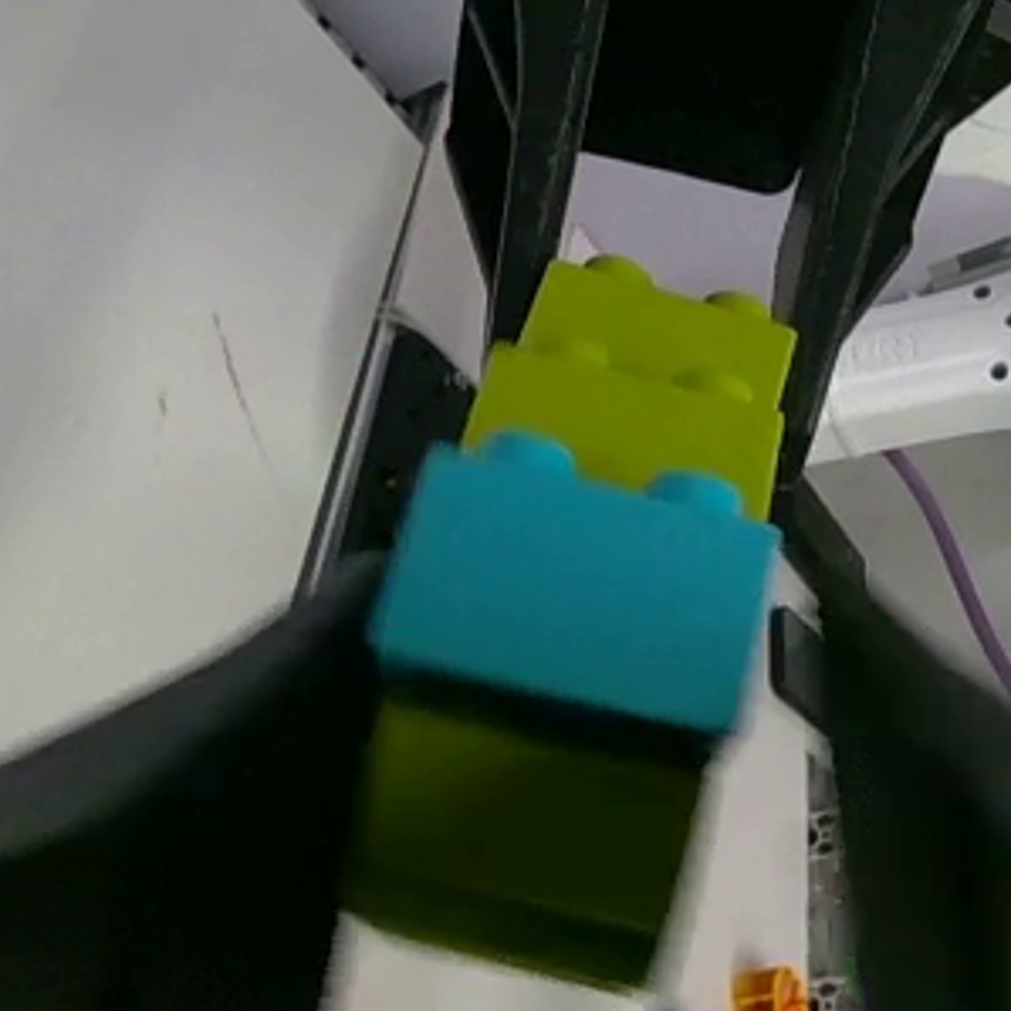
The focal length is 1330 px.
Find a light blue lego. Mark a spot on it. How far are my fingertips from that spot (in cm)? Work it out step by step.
Where the fingertips would meet: pixel (598, 578), depth ≈ 14.9 cm
Light blue lego: pixel (546, 583), depth ≈ 11.3 cm
Ahead = object depth − fingertip depth = 11.3 − 14.9 = -3.6 cm
Right of the fingertips ≈ -0.3 cm
Down from the fingertips ≈ -0.4 cm
Straight-line distance = √(ahead² + right² + down²) = √((-3.6)² + (-0.3)² + (-0.4)²) = 3.6 cm
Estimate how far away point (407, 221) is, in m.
0.727
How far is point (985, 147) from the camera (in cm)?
37.1
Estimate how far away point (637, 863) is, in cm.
11.0
